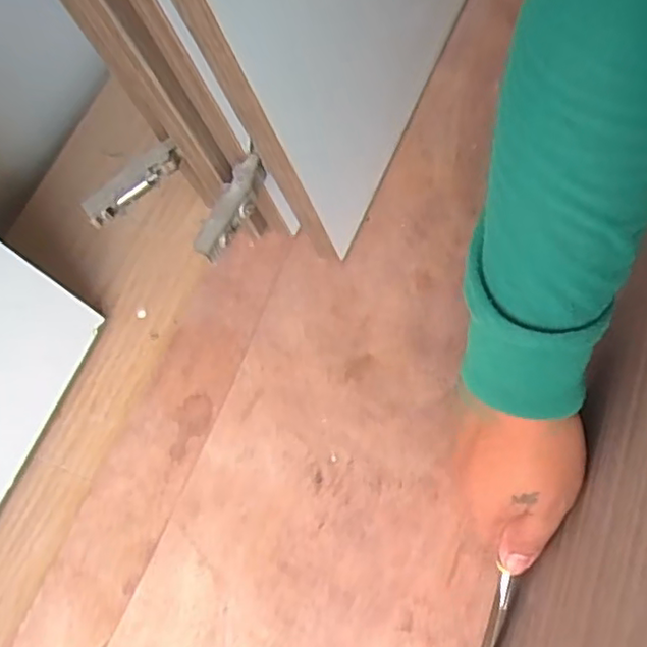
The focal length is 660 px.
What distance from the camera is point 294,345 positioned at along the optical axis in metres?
0.506

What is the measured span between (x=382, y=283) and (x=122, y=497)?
25.2cm

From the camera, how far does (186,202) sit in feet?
1.834

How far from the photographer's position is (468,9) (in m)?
0.586

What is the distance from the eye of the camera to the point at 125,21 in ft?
1.130

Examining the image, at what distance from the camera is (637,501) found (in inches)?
11.66

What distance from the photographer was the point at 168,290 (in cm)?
54.0

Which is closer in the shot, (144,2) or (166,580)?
(144,2)

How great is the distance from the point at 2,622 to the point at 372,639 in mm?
252

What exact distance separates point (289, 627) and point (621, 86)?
15.06 inches

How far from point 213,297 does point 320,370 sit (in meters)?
0.106

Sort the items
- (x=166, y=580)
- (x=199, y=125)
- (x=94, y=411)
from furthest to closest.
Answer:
(x=94, y=411), (x=166, y=580), (x=199, y=125)

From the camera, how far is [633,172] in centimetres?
28.9

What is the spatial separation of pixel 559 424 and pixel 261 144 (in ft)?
0.788

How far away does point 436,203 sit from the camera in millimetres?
543

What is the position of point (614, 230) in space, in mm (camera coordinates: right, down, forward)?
(137, -44, 302)

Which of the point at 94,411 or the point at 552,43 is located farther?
the point at 94,411

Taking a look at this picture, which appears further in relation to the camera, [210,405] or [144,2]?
[210,405]

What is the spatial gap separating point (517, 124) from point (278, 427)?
0.284 meters

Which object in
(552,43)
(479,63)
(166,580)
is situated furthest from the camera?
(479,63)

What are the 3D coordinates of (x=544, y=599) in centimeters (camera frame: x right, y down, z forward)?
(12.5, 15.6, 36.7)

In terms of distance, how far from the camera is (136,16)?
0.345 m

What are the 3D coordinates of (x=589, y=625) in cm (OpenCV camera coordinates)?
(12.3, 14.0, 30.0)
